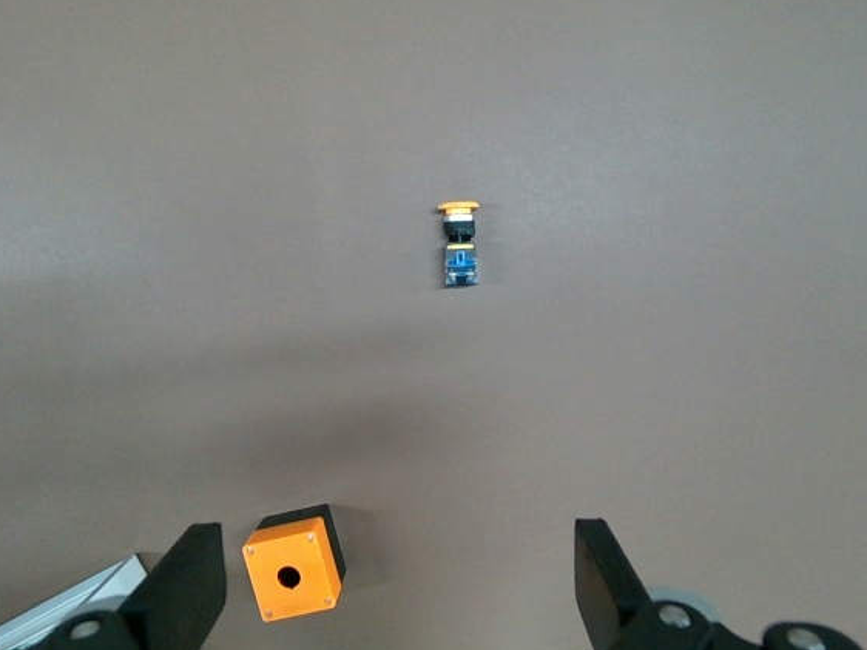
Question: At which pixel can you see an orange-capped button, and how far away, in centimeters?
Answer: (x=457, y=244), 54.9 cm

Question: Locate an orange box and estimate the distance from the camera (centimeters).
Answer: (x=293, y=562), 55.5 cm

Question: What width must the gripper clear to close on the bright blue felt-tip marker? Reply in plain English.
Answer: I can't spot any bright blue felt-tip marker.

